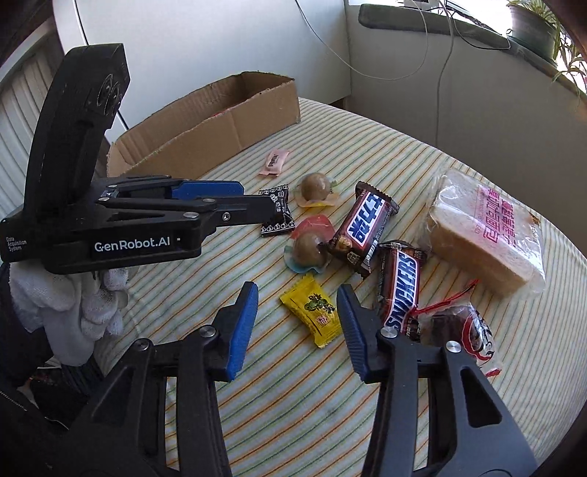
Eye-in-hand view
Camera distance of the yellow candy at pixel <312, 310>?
Close to 13.5 centimetres.

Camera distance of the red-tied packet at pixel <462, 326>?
Close to 9.0 centimetres.

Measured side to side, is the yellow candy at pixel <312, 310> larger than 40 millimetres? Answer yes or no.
no

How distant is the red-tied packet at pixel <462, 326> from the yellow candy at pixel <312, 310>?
I get 9.2 centimetres.

